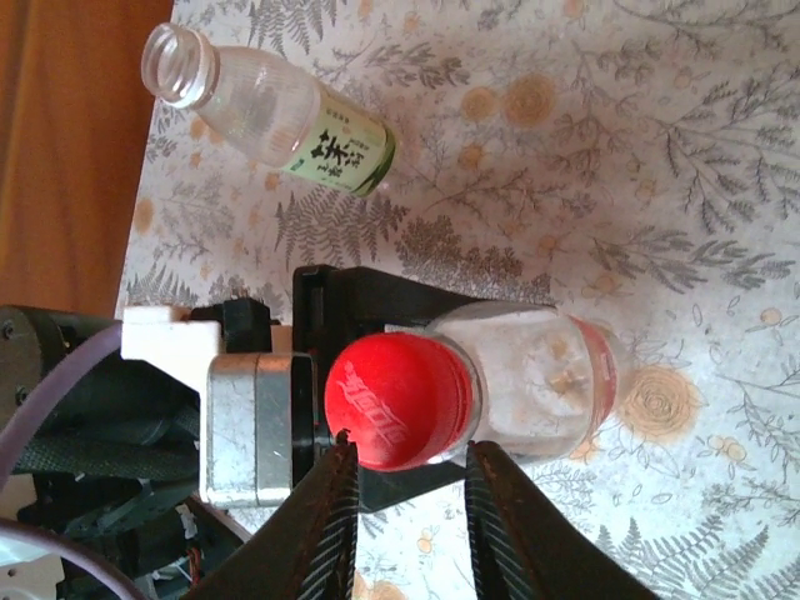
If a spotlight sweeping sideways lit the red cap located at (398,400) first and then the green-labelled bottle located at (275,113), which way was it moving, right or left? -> left
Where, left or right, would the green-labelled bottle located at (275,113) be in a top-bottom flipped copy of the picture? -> left
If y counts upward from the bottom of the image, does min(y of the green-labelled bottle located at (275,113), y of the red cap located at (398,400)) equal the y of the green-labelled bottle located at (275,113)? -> no
